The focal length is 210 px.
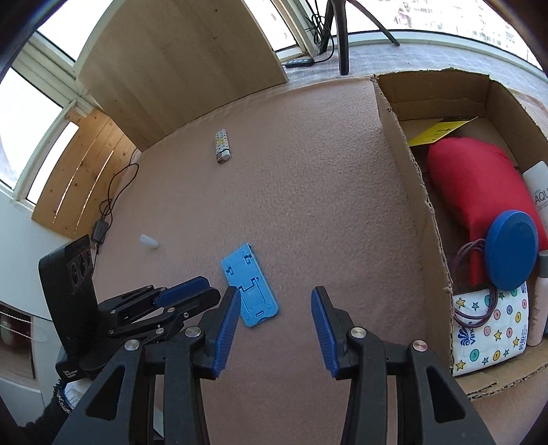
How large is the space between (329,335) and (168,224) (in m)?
0.308

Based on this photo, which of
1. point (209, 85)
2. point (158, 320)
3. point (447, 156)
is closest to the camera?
point (447, 156)

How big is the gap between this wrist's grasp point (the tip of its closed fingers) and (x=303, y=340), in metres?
0.060

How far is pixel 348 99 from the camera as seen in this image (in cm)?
23.3

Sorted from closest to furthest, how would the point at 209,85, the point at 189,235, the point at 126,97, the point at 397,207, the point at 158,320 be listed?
the point at 158,320 < the point at 397,207 < the point at 189,235 < the point at 209,85 < the point at 126,97

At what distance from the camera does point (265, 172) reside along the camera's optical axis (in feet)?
0.812

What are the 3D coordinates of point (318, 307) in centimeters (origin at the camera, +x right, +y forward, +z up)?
(2.2, 10.1, -3.5)

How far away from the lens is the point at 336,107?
237mm

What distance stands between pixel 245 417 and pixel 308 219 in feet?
0.674

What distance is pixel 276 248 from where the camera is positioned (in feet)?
0.664

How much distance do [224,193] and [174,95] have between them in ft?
1.153

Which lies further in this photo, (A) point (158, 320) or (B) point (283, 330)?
(B) point (283, 330)

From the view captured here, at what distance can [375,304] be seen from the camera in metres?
0.143

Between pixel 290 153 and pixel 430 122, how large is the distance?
0.176m

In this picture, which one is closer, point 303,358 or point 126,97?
point 303,358

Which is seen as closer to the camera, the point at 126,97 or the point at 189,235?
the point at 189,235

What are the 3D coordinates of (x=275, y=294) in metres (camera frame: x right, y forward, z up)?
(0.000, 0.185, -0.051)

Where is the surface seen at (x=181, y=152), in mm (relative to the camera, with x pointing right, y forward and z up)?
(-202, 396, 183)

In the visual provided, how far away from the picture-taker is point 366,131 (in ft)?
0.660

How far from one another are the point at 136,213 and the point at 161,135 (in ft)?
0.880

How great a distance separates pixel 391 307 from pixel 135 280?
37.9cm

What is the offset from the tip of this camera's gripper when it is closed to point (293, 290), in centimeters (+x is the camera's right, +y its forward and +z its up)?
(1.4, 5.0, -0.9)

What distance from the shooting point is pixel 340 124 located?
222 millimetres

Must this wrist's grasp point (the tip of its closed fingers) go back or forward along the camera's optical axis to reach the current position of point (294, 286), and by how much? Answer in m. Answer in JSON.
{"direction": "forward", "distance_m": 0.051}

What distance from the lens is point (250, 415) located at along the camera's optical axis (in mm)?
147

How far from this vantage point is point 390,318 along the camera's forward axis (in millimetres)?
134

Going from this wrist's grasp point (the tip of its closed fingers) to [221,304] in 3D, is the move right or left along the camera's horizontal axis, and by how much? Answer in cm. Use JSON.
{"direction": "left", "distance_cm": 2.8}
